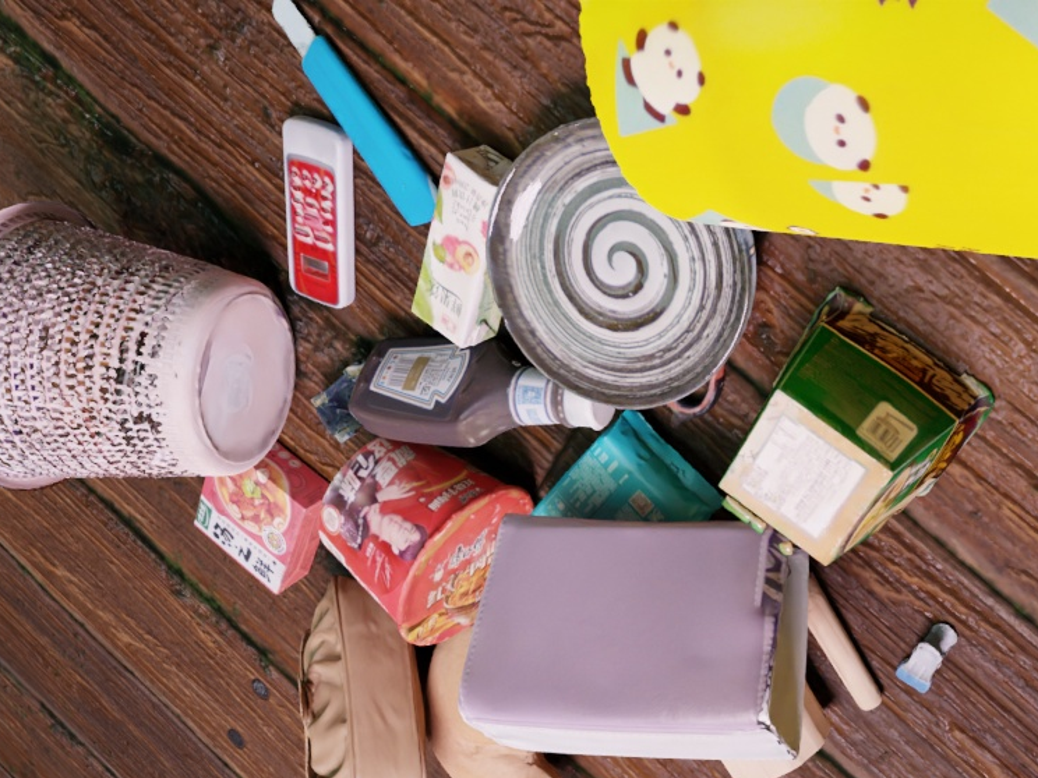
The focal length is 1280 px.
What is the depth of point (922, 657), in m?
0.817
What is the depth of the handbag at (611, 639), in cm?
79.1
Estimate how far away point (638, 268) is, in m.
0.770
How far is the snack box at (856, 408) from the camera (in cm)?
73.6
